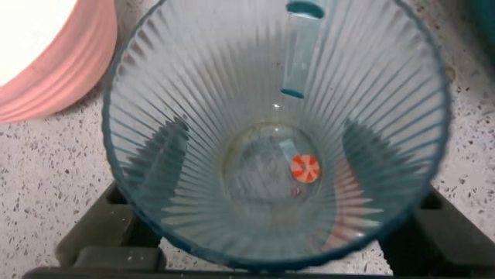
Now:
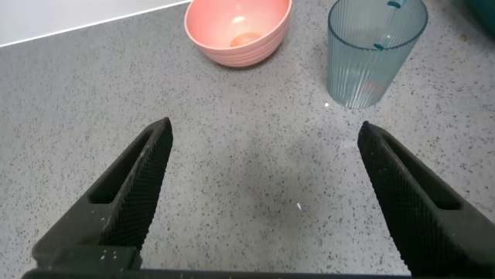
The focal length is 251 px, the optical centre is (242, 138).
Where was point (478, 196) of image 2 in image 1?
out of view
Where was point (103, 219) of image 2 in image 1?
on the gripper
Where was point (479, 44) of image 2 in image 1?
[474, 91]
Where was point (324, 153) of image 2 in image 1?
out of view
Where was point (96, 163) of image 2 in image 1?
out of view
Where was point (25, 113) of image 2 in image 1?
out of view
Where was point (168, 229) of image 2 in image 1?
out of view
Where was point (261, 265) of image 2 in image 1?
out of view
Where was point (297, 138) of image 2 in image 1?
out of view
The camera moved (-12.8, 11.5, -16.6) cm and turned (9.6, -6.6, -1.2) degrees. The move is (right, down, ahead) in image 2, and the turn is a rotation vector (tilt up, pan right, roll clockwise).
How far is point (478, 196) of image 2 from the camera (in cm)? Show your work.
In image 1: out of view, so can't triangulate
Depth by eye ~ 24.3 cm
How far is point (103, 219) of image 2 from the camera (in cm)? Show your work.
In image 1: it moves with the camera, so can't triangulate
Depth by eye ~ 6.9 cm
